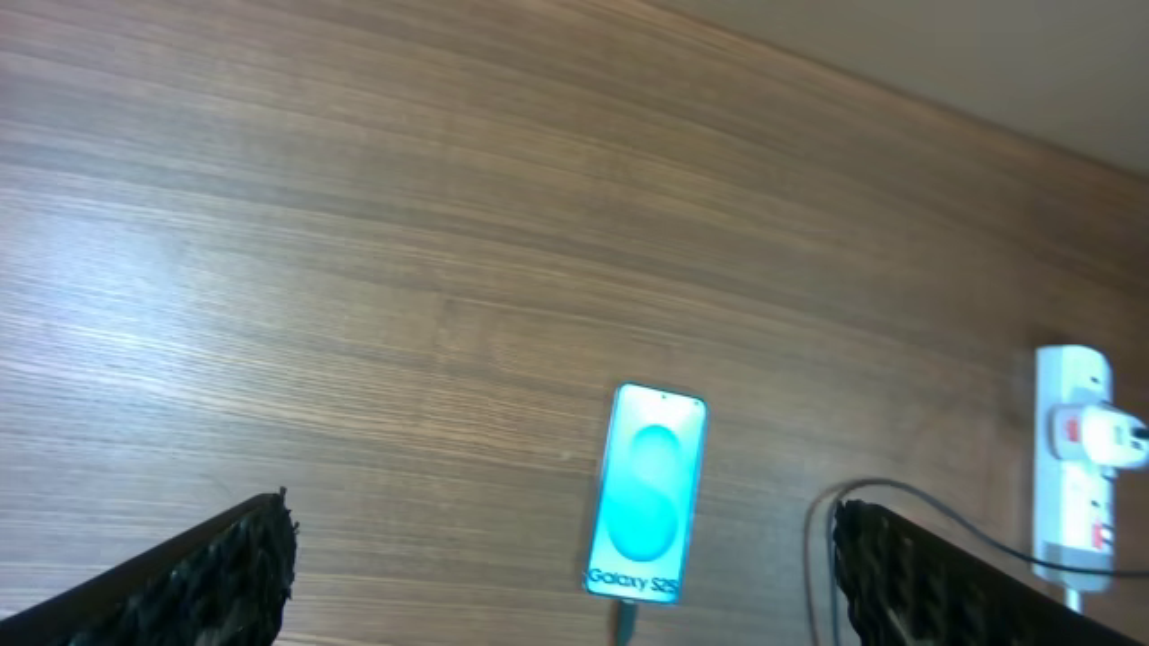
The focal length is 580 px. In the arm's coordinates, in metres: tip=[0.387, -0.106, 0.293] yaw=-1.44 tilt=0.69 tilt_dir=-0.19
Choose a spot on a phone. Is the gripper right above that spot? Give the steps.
Phone: at (652, 458)
Where the gripper would land: (454, 458)
Error right in the picture ≈ 0.138 m
Error up in the picture ≈ 0.002 m
Picture right, in the arm's axes = (cos(yaw), sin(yaw)) = (cos(-1.44), sin(-1.44)) = (0.130, -0.991)
Picture up, in the arm's axes = (-sin(yaw), cos(yaw)) = (0.991, 0.130)
Move = error right · picture right + error up · picture up = 0.138 · (0.130, -0.991) + 0.002 · (0.991, 0.130) = (0.020, -0.136) m
Goal = tip + move = (0.387, -0.106) + (0.020, -0.136) = (0.407, -0.242) m
Length of the move = √(0.020² + (-0.136)²) = 0.137 m
Lined up (within 0.02 m)? 0.137 ≥ 0.02, so no
